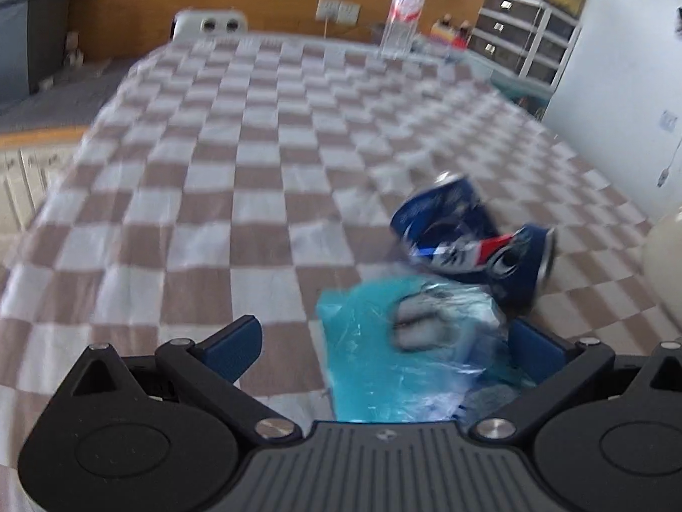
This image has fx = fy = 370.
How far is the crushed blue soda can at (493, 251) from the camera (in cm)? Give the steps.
True size ≈ 9.5 cm
Opposite edges: (407, 200), (546, 282)
Apparent size = √((546 - 407)² + (282 - 200)²) = 161 px
Depth = focal length × true size / apparent size = 370 × 9.5 / 161 = 21.8 cm
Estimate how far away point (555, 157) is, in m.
0.52
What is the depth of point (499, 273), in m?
0.20
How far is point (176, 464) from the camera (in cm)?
4.3
